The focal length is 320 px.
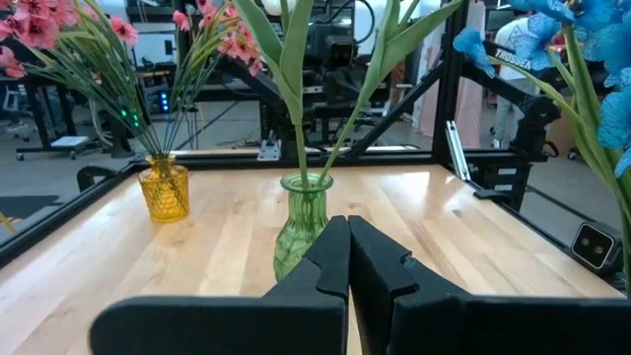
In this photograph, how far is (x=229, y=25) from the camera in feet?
1.499

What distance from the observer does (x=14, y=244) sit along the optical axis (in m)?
0.427

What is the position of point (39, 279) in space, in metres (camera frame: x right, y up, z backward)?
(-0.337, -0.120, -0.383)

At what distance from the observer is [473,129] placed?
398.6 centimetres

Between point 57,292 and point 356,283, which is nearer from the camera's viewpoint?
point 356,283

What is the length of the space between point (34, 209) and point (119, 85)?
2937 millimetres

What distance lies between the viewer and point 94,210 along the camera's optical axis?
1.831 ft

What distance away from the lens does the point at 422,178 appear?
2.320 ft

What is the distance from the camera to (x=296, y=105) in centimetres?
24.2

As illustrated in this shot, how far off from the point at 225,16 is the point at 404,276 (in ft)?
1.602

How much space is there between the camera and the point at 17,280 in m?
0.383

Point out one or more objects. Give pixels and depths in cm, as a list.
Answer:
- green vase [301, 223]: 31.2 cm

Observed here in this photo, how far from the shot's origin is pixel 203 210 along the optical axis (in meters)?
0.563

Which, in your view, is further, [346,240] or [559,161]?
[559,161]

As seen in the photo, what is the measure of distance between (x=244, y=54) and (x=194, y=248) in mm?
301

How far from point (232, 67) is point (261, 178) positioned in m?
0.286

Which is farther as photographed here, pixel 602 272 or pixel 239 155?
pixel 239 155

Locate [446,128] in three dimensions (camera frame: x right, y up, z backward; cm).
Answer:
(30.9, 12.6, -77.0)
